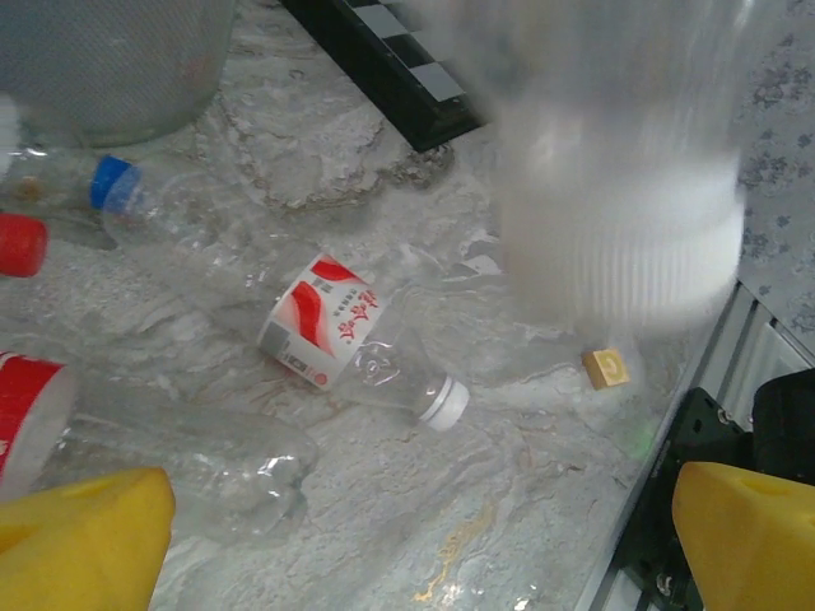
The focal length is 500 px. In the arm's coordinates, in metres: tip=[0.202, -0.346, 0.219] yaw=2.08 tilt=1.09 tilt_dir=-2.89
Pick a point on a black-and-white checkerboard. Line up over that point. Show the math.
Black-and-white checkerboard: pixel (394, 63)
Where the gripper would land: (246, 579)
Offset right in the image ≈ 0.045 m
Offset up in the image ≈ 0.396 m
Image right, in the arm's axes = (cos(yaw), sin(yaw)) = (cos(2.08), sin(2.08)) = (-0.487, 0.873)
Image up, in the arm's axes = (-sin(yaw), cos(yaw)) = (-0.873, -0.487)
Move = offset right × image right + offset up × image up = 0.045 × (-0.487, 0.873) + 0.396 × (-0.873, -0.487) = (-0.368, -0.154) m
Goal = tip + move = (0.202, -0.346) + (-0.368, -0.154) = (-0.166, -0.500) m
Distance to move = √((-0.368)² + (-0.154)²) = 0.399 m
Lined up before moving (within 0.02 m)? 0.399 ≥ 0.02, so no
